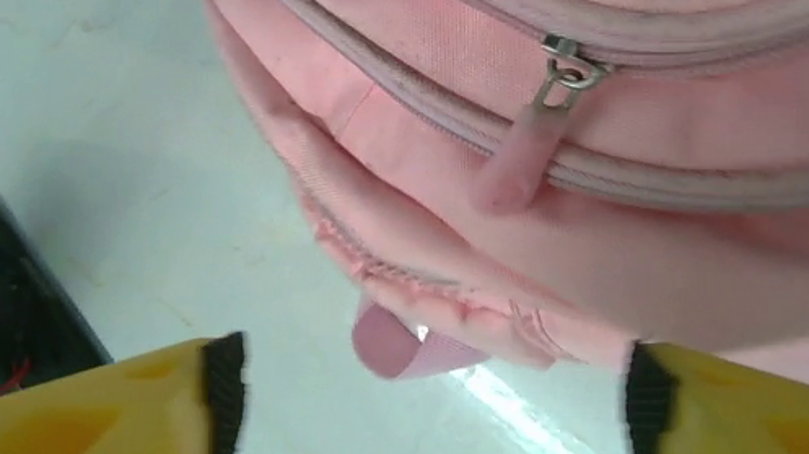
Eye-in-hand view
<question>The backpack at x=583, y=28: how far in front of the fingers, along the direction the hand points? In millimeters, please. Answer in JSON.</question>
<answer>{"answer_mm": 43}</answer>
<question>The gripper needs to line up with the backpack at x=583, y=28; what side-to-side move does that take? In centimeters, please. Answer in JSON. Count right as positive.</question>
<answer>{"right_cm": 2.6}</answer>
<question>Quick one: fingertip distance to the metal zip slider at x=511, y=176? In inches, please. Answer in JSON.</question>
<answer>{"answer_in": 2.0}</answer>
